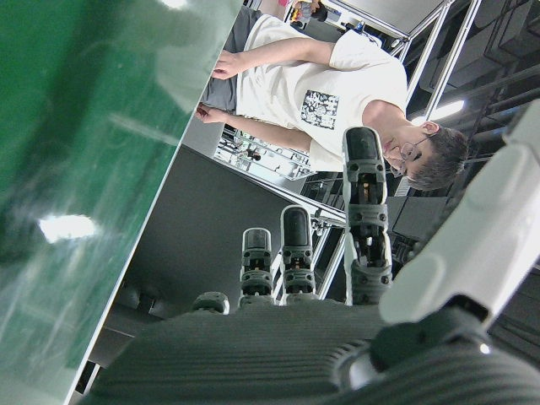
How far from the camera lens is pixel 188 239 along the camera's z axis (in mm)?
590

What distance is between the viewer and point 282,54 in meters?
1.367

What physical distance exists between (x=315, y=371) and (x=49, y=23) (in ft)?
0.354

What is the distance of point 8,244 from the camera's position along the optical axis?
4.70 inches

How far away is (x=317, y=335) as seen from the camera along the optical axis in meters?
0.106

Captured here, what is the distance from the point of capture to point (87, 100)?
130 mm

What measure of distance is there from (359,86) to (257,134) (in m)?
0.485

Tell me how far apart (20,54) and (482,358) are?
0.406 feet

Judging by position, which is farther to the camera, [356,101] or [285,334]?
[356,101]

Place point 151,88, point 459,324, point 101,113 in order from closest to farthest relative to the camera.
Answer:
point 459,324 → point 101,113 → point 151,88

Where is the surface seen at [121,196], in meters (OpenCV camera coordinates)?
(-0.076, -0.005, 0.197)

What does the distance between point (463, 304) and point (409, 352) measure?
0.053 feet

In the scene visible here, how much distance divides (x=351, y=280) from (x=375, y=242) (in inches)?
0.86

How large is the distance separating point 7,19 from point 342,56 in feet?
4.406

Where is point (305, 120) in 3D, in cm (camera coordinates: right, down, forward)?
(12.3, -30.9, 142.1)

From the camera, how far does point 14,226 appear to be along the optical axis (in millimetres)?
119

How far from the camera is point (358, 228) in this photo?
187 mm

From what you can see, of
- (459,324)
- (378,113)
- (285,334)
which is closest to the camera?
(459,324)

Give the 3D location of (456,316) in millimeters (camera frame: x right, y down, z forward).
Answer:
(40, 24, 84)

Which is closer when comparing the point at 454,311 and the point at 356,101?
the point at 454,311

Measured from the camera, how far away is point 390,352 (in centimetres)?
8.8

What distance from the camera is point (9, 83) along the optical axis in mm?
94

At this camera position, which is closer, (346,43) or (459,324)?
(459,324)
